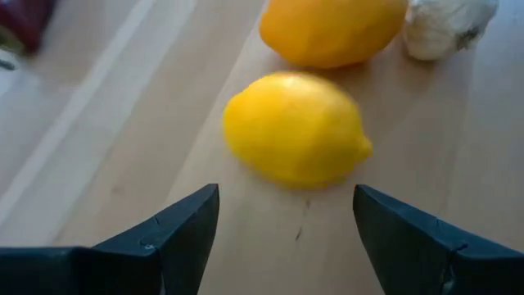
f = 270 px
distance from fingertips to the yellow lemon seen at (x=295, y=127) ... 3 centimetres
